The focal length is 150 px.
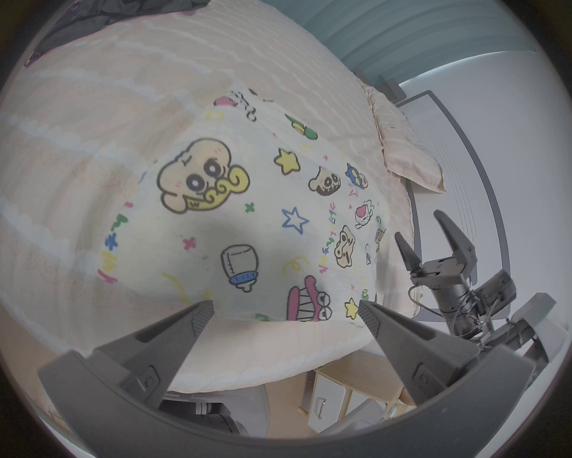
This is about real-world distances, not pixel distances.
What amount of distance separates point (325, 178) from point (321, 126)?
0.15m

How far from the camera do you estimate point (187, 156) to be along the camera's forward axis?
2.95 inches

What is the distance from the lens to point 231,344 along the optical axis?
0.11 metres

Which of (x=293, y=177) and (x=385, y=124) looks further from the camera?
(x=385, y=124)

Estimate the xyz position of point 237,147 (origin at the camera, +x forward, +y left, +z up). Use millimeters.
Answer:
(100, 34, 59)

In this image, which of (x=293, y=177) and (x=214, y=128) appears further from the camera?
(x=293, y=177)

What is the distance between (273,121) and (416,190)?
916mm

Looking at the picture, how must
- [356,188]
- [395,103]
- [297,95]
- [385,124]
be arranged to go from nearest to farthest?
[356,188]
[297,95]
[385,124]
[395,103]

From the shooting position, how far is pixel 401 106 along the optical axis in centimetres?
81.9

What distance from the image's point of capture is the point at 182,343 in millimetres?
56

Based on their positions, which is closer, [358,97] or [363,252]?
[363,252]

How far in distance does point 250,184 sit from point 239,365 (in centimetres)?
15.2

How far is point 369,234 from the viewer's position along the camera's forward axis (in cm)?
21.4

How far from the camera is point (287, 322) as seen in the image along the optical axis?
14.3cm

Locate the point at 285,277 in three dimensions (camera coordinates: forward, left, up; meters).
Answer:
(0.112, 0.000, -0.035)

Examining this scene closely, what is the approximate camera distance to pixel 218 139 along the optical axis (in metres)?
0.09

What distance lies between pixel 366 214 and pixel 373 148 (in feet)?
1.12

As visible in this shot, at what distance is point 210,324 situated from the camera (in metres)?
0.10

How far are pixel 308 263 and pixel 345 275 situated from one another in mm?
60

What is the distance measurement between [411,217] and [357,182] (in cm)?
68.5

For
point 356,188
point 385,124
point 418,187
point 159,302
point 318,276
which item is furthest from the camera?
point 418,187

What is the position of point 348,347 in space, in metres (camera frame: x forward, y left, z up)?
(0.207, -0.105, -0.195)

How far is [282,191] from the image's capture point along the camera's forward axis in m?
0.12
